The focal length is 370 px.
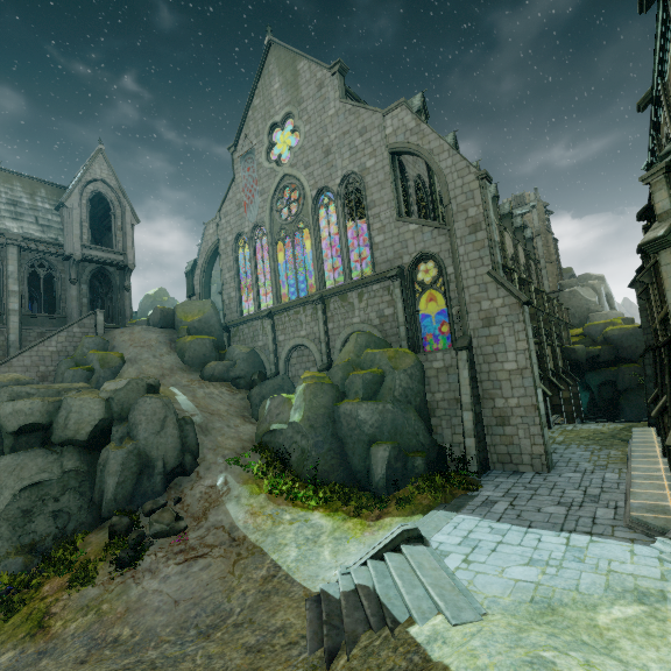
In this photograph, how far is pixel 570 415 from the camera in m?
35.2

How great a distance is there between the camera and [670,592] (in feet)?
22.2

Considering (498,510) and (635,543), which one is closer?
(635,543)

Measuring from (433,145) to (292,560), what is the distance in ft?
66.0

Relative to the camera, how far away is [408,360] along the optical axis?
17.5 meters

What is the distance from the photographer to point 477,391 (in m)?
17.4

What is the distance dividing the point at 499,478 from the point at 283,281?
86.7ft

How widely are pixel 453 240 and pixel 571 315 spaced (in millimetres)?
43912

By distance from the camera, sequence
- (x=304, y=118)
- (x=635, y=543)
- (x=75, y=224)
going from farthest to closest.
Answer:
(x=75, y=224) → (x=304, y=118) → (x=635, y=543)

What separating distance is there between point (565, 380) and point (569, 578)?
108ft

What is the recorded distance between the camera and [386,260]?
70.4 ft

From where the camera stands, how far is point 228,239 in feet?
103

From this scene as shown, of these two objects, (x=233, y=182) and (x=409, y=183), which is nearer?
(x=409, y=183)

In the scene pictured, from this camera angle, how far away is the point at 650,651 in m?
5.45

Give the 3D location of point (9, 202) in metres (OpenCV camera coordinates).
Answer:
(-23.37, -9.59, 28.19)

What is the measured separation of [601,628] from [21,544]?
18230 millimetres

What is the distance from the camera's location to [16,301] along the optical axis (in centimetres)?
2606

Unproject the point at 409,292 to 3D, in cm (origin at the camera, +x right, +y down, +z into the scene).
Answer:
(410, -232, 2029)

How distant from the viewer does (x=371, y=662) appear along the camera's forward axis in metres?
6.58

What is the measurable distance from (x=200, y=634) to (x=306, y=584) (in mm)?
2950

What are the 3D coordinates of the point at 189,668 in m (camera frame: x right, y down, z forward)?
(-3.16, 7.24, 8.01)

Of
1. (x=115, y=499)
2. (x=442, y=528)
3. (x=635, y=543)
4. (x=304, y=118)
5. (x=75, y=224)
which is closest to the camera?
(x=635, y=543)

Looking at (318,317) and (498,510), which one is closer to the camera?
(498,510)
